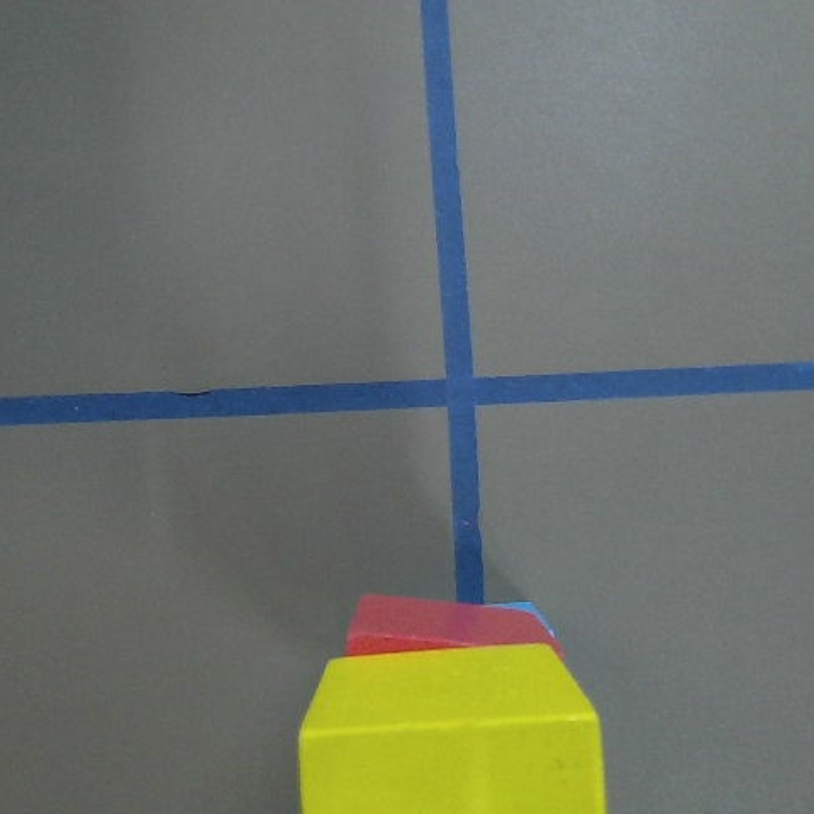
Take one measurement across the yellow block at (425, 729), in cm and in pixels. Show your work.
Actual size ≈ 5.5 cm
Opposite edges: (302, 729), (599, 729)
Size in pixels = 599 - 302 = 297 px
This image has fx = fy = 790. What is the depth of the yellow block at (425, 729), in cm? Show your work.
Distance = focal length * actual size / size in pixels = 790 * 5.5 / 297 = 14.6 cm
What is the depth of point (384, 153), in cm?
28.7
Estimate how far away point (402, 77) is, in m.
0.288
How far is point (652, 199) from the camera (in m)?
0.287
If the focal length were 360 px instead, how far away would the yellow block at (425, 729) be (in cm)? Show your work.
Distance = focal length * actual size / size in pixels = 360 * 5.5 / 297 = 6.7 cm
